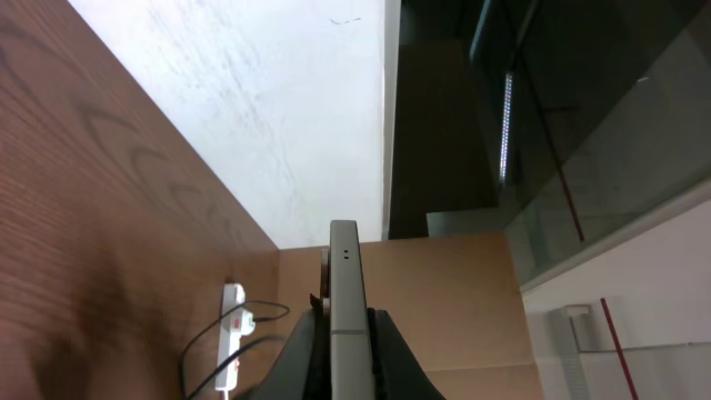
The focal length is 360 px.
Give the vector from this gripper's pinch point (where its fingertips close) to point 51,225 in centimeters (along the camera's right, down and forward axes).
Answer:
(-30.8, -0.9, 26.4)

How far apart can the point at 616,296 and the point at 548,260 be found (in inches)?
21.73

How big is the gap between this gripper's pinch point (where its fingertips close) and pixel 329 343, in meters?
0.02

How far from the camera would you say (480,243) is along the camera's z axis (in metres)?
1.17

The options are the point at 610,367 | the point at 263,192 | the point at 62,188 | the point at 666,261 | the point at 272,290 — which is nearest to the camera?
the point at 62,188

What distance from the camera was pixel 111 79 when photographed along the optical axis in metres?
0.46

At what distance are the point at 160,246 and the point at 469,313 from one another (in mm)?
871

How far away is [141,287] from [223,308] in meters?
0.28

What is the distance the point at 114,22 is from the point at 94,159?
16.7 cm

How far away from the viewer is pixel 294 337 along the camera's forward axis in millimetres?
77

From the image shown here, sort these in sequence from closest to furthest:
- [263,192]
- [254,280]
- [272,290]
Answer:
1. [263,192]
2. [254,280]
3. [272,290]

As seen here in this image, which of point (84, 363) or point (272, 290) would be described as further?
point (272, 290)

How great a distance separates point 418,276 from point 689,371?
78.82 inches

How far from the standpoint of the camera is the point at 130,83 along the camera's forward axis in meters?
0.50

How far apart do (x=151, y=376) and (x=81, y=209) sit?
25.9 cm

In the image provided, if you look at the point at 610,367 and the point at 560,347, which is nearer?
the point at 610,367

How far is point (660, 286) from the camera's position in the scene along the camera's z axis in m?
1.89

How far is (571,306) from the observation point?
2933 mm

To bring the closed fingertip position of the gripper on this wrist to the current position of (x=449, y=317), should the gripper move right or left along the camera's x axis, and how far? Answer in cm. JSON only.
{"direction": "right", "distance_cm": 27.4}

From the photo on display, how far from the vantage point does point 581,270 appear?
6.611 ft

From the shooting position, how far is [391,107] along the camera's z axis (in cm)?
61.6

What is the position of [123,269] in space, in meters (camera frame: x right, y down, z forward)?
(-0.302, 0.089, 0.461)

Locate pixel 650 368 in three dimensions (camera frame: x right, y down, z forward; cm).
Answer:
(190.2, 109.4, 232.5)

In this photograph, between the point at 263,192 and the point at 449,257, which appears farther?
the point at 449,257

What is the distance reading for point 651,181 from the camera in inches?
52.58

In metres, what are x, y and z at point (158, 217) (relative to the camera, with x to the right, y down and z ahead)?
(-0.304, 0.026, 0.545)

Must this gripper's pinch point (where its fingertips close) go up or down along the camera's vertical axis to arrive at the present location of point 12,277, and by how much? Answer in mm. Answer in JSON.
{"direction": "down", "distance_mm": 35}
